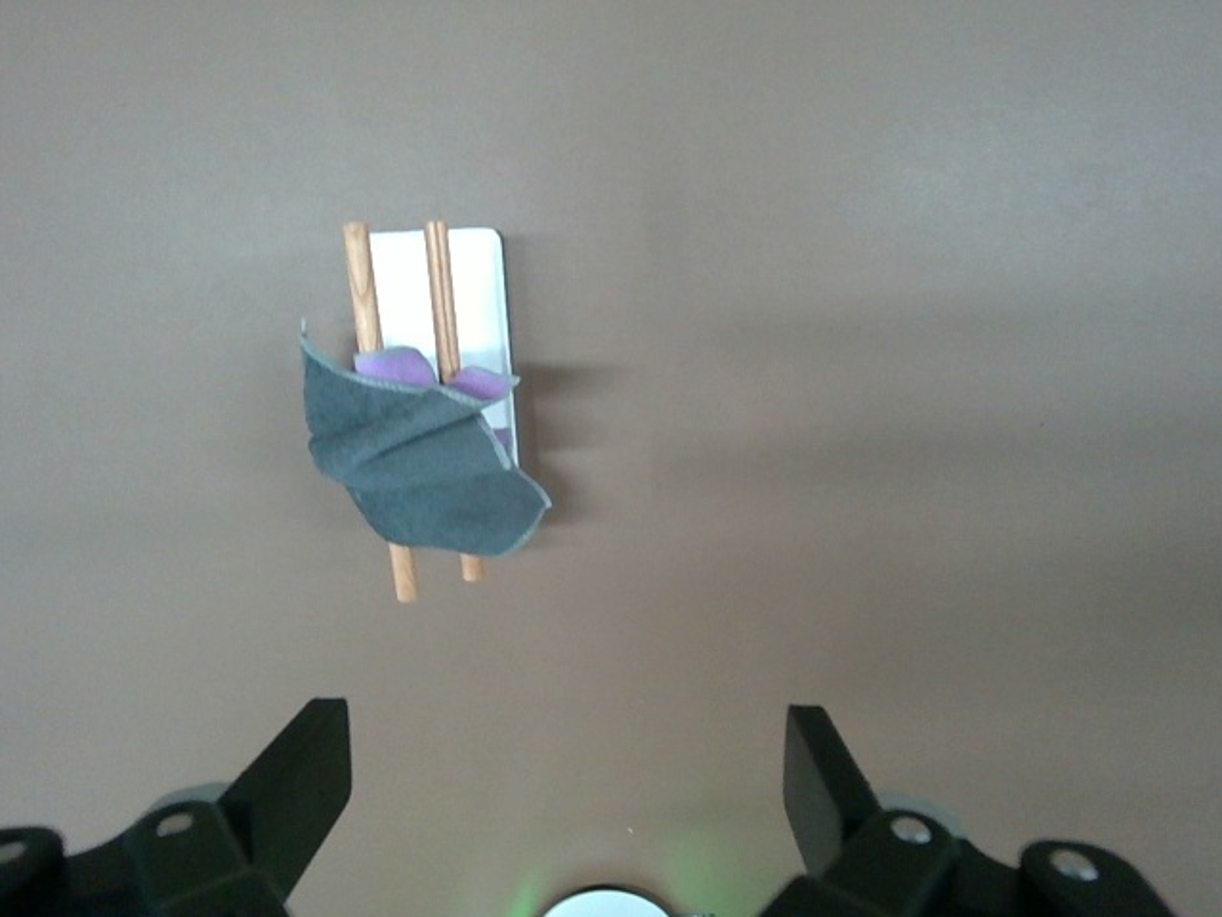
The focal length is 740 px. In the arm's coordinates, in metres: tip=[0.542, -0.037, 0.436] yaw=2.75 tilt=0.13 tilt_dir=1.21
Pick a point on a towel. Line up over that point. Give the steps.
Towel: at (413, 449)
Going straight down, the gripper lands at: (601, 424)
Gap right in the image ≈ -0.111 m
Gap up in the image ≈ 0.010 m (measured parallel to the ground, though from here the point appears below the landing spot)
Image right, in the arm's axes = (cos(yaw), sin(yaw)) = (cos(2.75), sin(2.75)) = (-0.924, 0.382)
Image up, in the arm's axes = (-sin(yaw), cos(yaw)) = (-0.382, -0.924)
Move = gap right × image right + gap up × image up = -0.111 × (-0.924, 0.382) + 0.010 × (-0.382, -0.924) = (0.099, -0.052) m
Target = tip + move = (0.542, -0.037) + (0.099, -0.052) = (0.641, -0.089) m
Length of the move = √(0.099² + (-0.052)²) = 0.112 m
Lined up already (within 0.02 m)? 0.112 ≥ 0.02, so no
